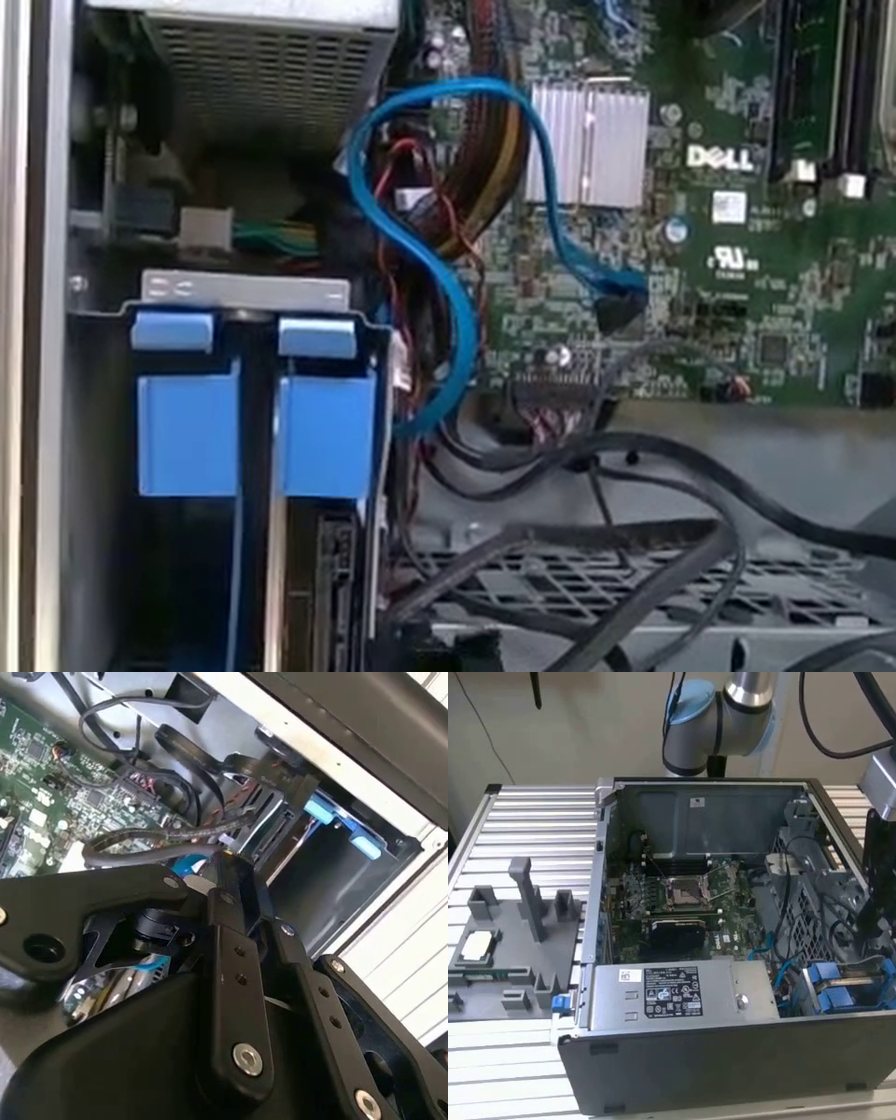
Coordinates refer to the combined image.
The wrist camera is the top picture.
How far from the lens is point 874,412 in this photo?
386 millimetres

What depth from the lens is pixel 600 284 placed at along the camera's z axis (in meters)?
0.35

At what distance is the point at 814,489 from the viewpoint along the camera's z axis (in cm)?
38.3

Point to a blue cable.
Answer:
(426, 250)

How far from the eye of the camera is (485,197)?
0.904 ft

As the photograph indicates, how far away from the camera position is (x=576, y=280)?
0.35 metres

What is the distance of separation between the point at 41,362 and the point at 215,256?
88mm

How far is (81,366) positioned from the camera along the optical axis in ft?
0.61

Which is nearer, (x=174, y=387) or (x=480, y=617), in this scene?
(x=174, y=387)

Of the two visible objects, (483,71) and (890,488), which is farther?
(890,488)

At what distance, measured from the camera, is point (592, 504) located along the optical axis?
360mm

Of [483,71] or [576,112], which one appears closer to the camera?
[483,71]

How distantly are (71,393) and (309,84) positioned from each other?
0.10 m

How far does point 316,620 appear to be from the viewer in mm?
199

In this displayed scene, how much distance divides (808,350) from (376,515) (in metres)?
0.23

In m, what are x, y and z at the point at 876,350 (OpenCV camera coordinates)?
(0.168, 0.007, 0.376)

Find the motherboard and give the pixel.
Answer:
(769, 227)

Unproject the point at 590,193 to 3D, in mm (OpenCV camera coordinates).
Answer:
(51, -52, 341)

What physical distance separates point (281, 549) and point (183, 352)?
4.9 cm
